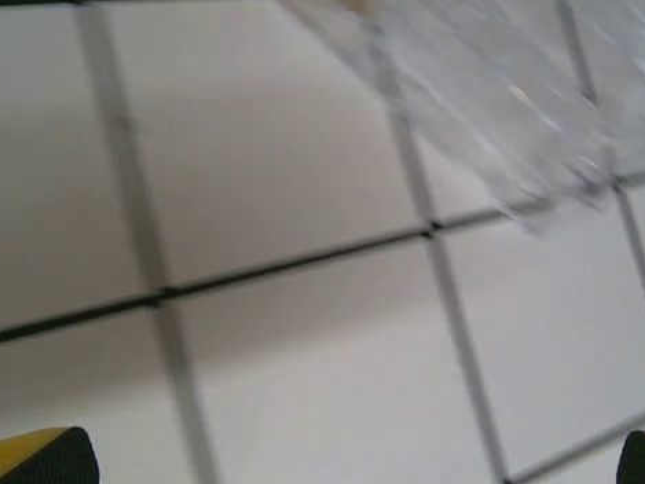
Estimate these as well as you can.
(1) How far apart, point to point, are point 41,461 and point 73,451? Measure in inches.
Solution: ~0.3 inches.
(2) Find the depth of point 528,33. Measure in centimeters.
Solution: ~23.5 centimeters.
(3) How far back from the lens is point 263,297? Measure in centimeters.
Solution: ~18.0 centimeters.
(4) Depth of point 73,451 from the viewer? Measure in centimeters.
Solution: ~8.9 centimeters.
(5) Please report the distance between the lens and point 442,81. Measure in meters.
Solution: ~0.215 meters.
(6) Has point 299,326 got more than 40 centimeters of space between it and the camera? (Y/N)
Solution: N.
